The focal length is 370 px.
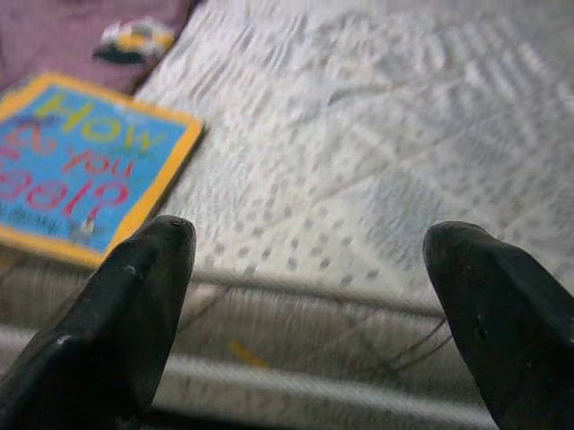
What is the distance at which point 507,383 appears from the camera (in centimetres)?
6.6

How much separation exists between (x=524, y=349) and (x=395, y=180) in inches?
10.07

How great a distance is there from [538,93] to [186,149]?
40.2 cm

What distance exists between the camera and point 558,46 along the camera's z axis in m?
0.523

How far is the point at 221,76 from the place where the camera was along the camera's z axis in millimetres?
436

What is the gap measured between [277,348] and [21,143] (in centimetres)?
25.4

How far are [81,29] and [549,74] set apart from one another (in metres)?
0.604

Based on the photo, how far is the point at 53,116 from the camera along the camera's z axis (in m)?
0.313

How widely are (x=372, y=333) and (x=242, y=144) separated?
20.5 cm

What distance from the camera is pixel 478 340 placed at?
0.246ft

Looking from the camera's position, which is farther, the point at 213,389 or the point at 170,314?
the point at 213,389

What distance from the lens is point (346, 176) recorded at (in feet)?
1.014

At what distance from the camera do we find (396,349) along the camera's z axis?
22.7 centimetres

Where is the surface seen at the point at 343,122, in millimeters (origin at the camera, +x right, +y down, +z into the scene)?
(54, -97, 368)

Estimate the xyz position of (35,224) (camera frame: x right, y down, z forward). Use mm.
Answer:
(-171, 4, 242)

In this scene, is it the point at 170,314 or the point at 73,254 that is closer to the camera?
the point at 170,314

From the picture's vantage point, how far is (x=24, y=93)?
32.3cm

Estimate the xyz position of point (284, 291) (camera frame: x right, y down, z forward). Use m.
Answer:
(-0.004, 0.048, 0.236)

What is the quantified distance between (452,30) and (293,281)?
0.519m

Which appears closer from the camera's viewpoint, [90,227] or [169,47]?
[90,227]

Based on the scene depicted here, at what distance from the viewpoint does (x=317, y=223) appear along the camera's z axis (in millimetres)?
273

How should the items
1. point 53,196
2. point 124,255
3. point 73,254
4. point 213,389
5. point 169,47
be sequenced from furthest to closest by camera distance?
1. point 169,47
2. point 213,389
3. point 53,196
4. point 73,254
5. point 124,255

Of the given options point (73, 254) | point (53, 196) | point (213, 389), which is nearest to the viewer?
point (73, 254)
